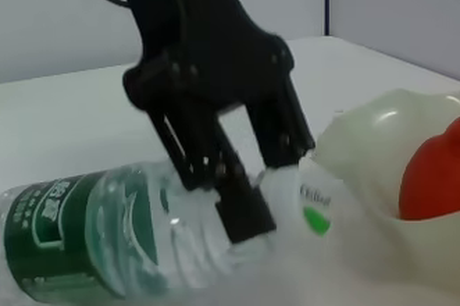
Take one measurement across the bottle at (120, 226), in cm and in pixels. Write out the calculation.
Physical size ≈ 5.4 cm
Edges: (110, 172), (134, 297)
Size in pixels = √((134 - 110)² + (297 - 172)²) = 127 px
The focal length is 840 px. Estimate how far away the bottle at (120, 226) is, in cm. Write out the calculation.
Depth = focal length × physical size / size in pixels = 840 × 5.4 / 127 = 35.7 cm
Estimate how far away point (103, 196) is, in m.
0.359
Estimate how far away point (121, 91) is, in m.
0.784
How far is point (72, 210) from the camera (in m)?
0.366
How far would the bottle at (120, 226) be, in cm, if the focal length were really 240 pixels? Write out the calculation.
Depth = focal length × physical size / size in pixels = 240 × 5.4 / 127 = 10.2 cm
